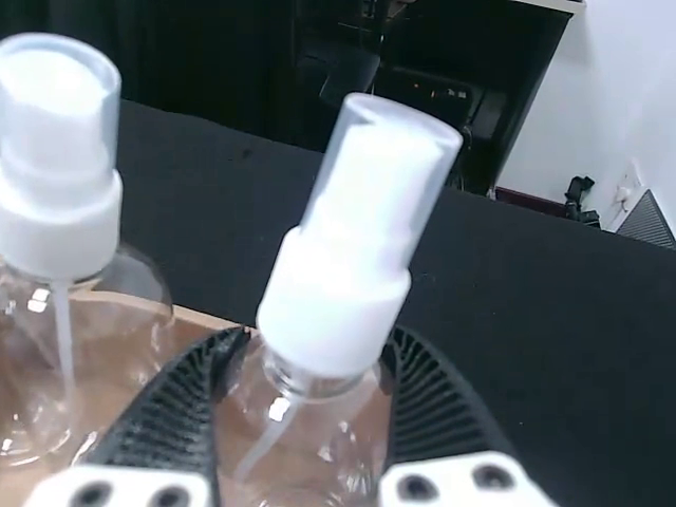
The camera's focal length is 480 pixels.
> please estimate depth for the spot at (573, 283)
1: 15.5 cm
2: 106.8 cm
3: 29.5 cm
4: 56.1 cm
3
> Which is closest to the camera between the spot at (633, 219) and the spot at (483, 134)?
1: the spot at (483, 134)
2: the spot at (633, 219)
2
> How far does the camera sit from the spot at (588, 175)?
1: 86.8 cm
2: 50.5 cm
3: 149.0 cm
3
